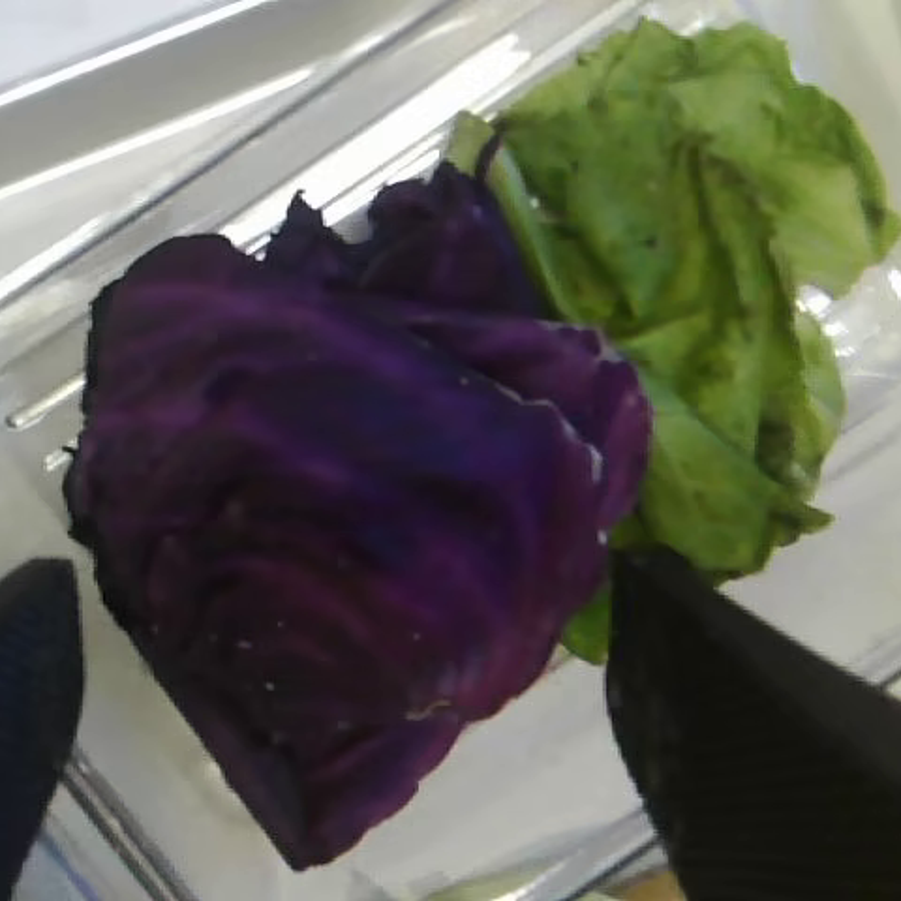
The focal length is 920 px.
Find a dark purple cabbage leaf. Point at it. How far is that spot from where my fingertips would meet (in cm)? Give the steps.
Where the fingertips would meet: at (347, 620), depth ~ 12.1 cm
Dark purple cabbage leaf: at (348, 492), depth ~ 15.0 cm
Ahead = object depth - fingertip depth = 15.0 - 12.1 = 2.9 cm
Right of the fingertips ~ 0.0 cm
Down from the fingertips ~ -1.4 cm
Distance = sqrt(ahead**2 + right**2 + down**2) = sqrt(2.9**2 + 0.0**2 + (-1.4)**2) = 3.2 cm
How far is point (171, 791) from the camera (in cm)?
19.6
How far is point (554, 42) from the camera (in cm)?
18.7
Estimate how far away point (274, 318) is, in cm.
15.0
